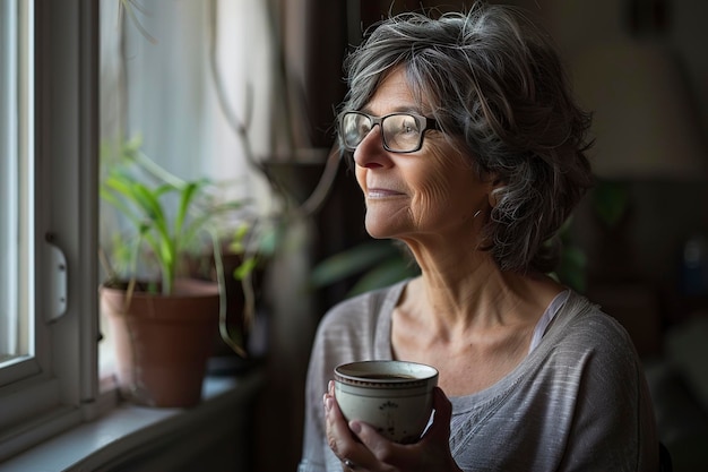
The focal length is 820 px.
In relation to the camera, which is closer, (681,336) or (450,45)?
(450,45)

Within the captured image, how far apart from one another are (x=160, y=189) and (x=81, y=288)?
255 millimetres

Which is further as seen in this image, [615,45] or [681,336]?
[681,336]

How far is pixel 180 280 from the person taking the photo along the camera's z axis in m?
1.70

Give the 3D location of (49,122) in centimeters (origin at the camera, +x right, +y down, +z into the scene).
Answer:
(-49, -18, 133)

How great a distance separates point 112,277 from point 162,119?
60cm

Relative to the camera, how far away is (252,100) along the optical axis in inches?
79.2

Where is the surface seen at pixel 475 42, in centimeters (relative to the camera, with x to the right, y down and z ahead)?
(18, -28, 119)

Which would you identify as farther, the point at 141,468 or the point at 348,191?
the point at 348,191

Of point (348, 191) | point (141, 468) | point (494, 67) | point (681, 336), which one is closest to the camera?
point (494, 67)

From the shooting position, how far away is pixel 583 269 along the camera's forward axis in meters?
1.95

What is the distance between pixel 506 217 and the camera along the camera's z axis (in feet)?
4.14

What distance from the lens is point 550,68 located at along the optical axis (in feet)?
3.99

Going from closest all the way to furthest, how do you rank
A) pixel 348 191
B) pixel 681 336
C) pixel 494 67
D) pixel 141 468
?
pixel 494 67, pixel 141 468, pixel 348 191, pixel 681 336

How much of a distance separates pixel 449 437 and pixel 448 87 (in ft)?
1.60

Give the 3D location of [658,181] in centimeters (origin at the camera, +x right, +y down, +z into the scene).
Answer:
(115, -21, 312)

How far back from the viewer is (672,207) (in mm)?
3131

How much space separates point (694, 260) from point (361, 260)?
1663 millimetres

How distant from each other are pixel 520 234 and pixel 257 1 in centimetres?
108

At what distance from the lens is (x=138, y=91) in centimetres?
188

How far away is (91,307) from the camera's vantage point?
1389 mm

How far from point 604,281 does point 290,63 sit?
164cm

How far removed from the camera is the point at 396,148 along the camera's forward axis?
120 cm
